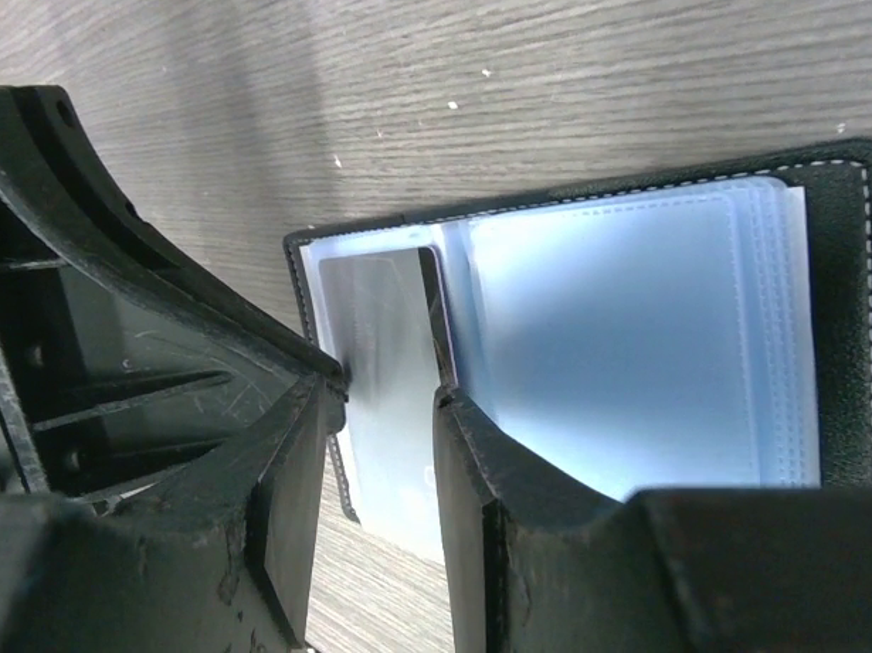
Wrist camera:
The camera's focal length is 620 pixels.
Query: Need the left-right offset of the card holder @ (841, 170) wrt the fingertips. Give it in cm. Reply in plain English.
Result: The arm's lateral step to align the jaws with the card holder @ (841, 170) is 7.6cm to the right.
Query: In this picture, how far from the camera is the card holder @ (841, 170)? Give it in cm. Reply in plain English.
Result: The z-distance from the camera to the card holder @ (841, 170) is 9.9cm.
